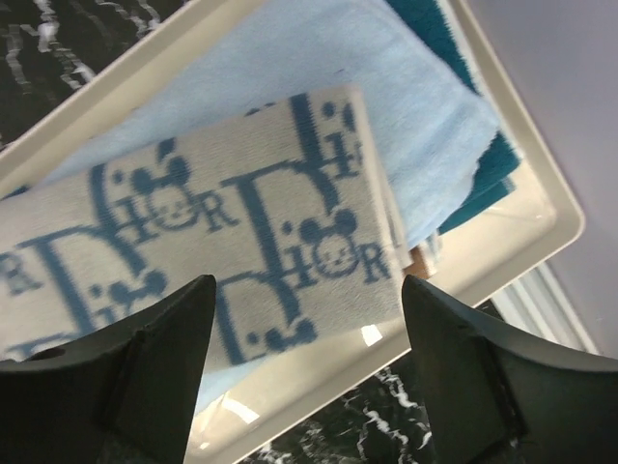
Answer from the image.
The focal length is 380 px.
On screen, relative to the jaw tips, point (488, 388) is lower.
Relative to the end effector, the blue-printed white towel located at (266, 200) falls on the left.
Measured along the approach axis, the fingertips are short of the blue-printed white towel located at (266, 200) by 6.0 cm.
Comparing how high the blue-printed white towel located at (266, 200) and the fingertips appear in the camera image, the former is higher.
